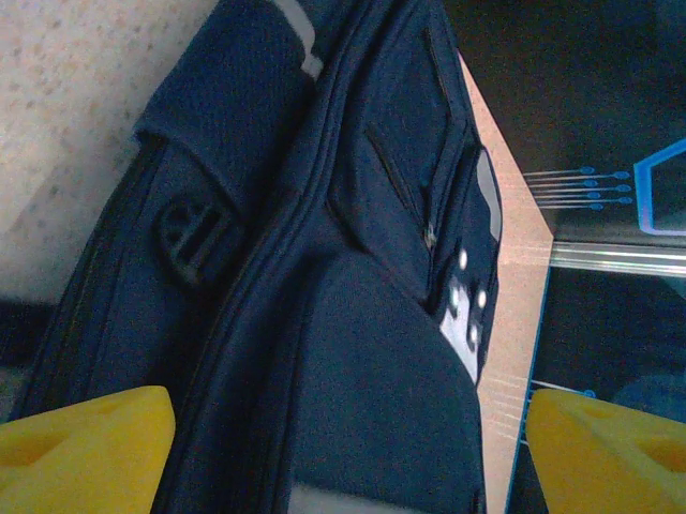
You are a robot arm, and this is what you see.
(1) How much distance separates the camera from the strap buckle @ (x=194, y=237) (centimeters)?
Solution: 14.6 cm
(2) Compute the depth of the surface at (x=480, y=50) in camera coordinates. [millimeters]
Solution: 429 mm
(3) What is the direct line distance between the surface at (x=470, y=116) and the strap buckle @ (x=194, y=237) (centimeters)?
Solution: 25.2 cm
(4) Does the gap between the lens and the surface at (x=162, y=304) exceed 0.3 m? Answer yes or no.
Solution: no
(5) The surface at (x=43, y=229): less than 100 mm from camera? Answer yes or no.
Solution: no
